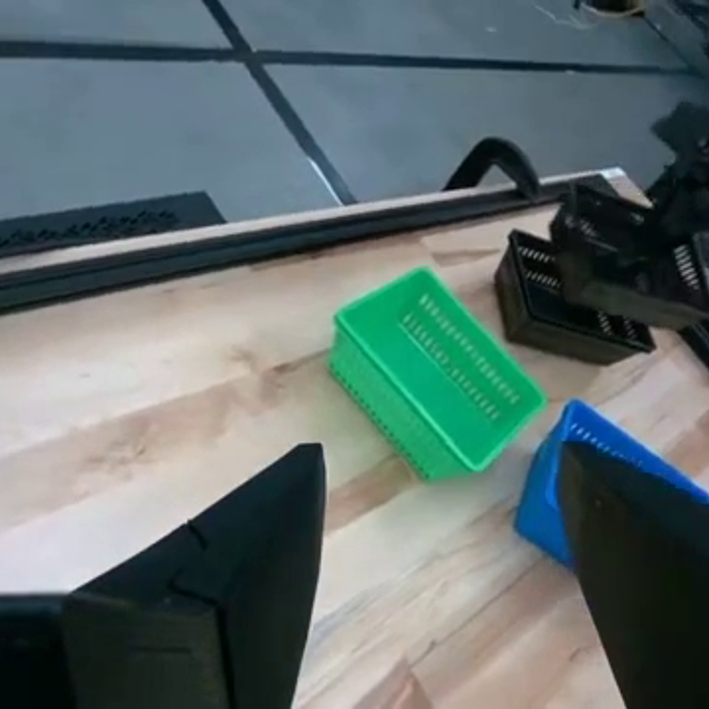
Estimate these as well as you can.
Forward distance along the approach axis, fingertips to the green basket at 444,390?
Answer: Roughly 412 mm ahead of the tips.
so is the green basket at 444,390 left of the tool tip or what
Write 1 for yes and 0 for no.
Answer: 0
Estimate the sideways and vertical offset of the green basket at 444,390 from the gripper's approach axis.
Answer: Go 41 mm right and 156 mm down.
